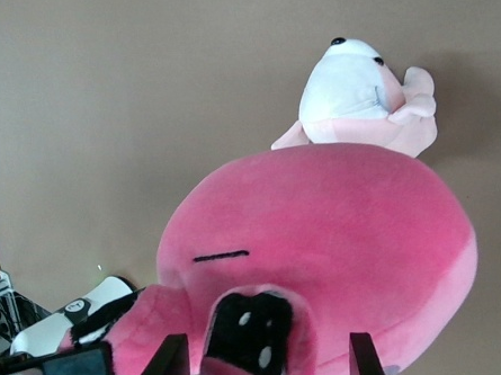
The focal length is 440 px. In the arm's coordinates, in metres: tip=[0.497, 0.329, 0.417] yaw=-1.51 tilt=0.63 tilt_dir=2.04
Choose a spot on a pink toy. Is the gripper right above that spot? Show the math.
Pink toy: at (297, 248)
Where the gripper would land: (267, 351)
Offset right in the image ≈ -0.013 m, after correcting for the viewing angle (in raw pixels, the point is right of the landing spot)
Offset up in the image ≈ 0.023 m
Image right, in the arm's axes = (cos(yaw), sin(yaw)) = (cos(-1.51), sin(-1.51)) = (0.061, -0.998)
Image up, in the arm's axes = (-sin(yaw), cos(yaw)) = (0.998, 0.061)
Move = offset right × image right + offset up × image up = -0.013 × (0.061, -0.998) + 0.023 × (0.998, 0.061) = (0.022, 0.014) m
Target = tip + move = (0.497, 0.329) + (0.022, 0.014) = (0.519, 0.343) m
Length of the move = √(0.022² + 0.014²) = 0.026 m
Lined up (within 0.02 m)? 0.026 ≥ 0.02, so no
